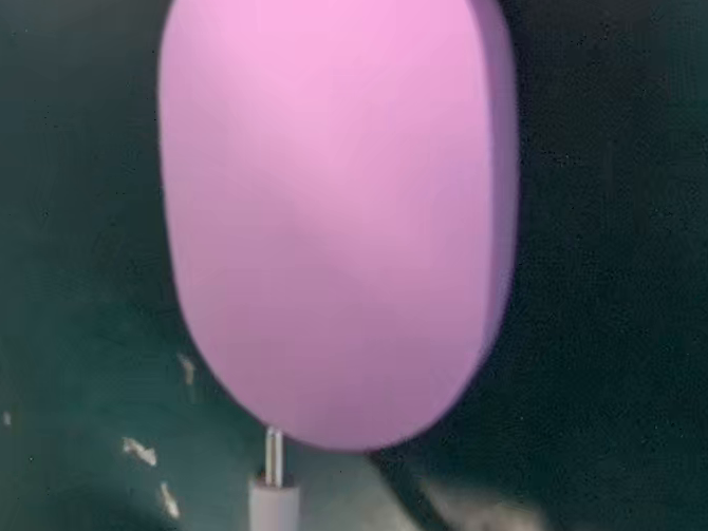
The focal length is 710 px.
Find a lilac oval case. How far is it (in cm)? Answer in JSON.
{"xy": [335, 94], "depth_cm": 7.8}
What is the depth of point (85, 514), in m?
0.147
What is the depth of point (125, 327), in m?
0.131
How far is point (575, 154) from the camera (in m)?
0.089
